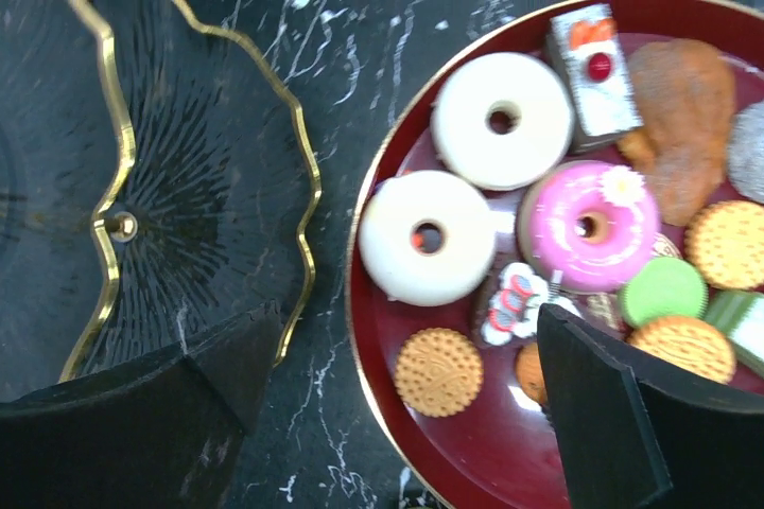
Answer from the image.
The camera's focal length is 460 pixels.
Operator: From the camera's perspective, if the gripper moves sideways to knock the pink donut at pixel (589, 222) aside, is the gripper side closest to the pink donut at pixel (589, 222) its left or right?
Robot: right
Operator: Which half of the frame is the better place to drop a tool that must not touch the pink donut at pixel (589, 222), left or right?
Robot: left
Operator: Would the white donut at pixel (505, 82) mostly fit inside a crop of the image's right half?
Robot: yes
